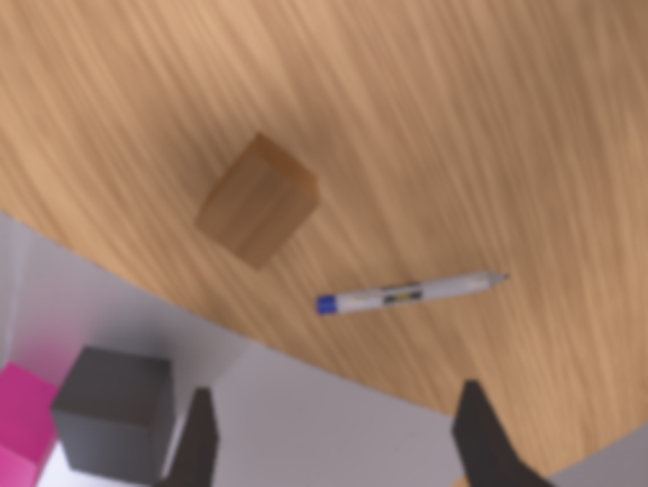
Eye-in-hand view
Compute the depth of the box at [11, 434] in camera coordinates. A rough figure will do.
23 centimetres.
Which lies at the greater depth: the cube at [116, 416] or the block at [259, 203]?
The cube.
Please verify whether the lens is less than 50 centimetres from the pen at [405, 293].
Yes.
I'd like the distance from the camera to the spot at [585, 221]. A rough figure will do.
25 centimetres.
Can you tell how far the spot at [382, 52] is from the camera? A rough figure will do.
20 centimetres.
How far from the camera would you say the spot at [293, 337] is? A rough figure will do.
27 centimetres.
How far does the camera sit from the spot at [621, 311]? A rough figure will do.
28 centimetres.
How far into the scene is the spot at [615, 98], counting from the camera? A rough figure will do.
22 centimetres.
